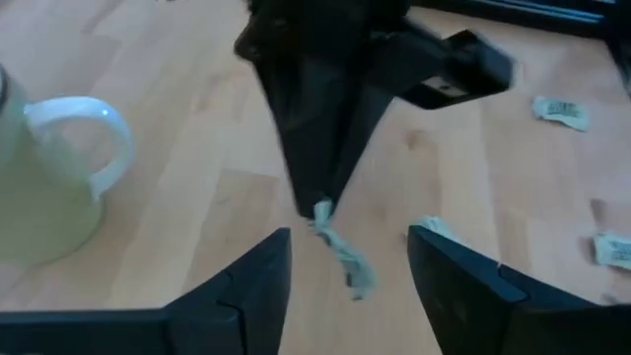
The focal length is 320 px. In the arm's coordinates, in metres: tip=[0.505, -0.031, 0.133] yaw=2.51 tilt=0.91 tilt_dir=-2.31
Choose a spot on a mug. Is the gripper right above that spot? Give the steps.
Mug: pixel (49, 173)
Going straight down, the gripper lands at: (308, 306)
Offset right in the picture ≈ -0.149 m
Offset up in the picture ≈ 0.051 m
Picture right, in the arm's axes = (cos(yaw), sin(yaw)) = (cos(2.51), sin(2.51)) = (-0.807, 0.590)
Picture up, in the arm's axes = (-sin(yaw), cos(yaw)) = (-0.590, -0.807)
Move = offset right × picture right + offset up × picture up = -0.149 × (-0.807, 0.590) + 0.051 × (-0.590, -0.807) = (0.090, -0.129) m
Goal = tip + move = (0.505, -0.031) + (0.090, -0.129) = (0.595, -0.160) m
Length of the move = √(0.090² + (-0.129)²) = 0.157 m
Lined up (within 0.02 m)? 0.157 ≥ 0.02, so no
